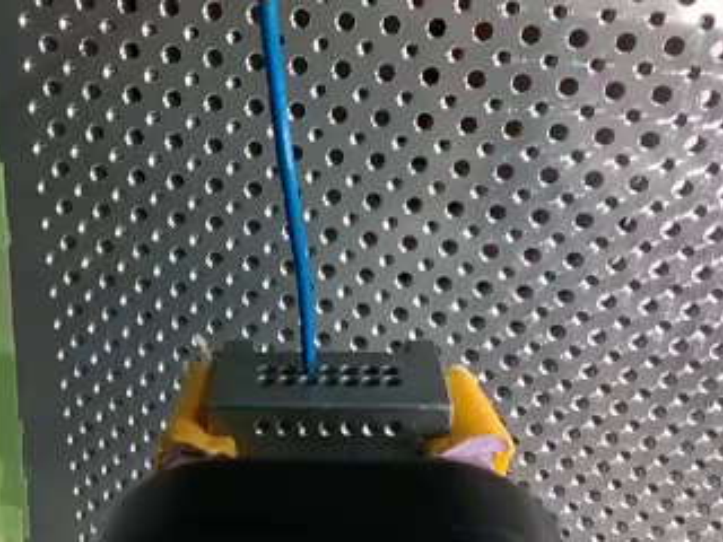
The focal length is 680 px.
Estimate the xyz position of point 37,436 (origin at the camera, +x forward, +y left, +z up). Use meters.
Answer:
(0.412, 0.202, -0.104)

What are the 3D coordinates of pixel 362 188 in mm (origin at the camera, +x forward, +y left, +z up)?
(335, 0, 40)

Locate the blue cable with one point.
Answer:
(290, 193)

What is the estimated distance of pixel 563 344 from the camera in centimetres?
36.0

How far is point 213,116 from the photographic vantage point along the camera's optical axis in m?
0.326

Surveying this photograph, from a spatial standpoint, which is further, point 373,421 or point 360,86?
point 360,86

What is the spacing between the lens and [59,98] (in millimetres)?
328

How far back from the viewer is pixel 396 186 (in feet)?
1.102

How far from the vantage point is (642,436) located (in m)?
0.379

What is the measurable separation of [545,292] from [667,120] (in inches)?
3.74

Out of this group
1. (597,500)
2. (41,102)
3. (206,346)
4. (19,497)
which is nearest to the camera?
(41,102)

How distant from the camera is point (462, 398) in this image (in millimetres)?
125

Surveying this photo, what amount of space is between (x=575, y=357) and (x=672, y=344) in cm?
4.7

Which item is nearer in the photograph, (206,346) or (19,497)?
(206,346)

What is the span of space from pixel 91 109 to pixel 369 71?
5.39 inches

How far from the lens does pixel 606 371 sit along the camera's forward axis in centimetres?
36.4

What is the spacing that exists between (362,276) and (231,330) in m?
0.080

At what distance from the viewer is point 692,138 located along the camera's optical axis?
0.321 m

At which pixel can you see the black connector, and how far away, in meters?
[330, 391], 0.118 meters
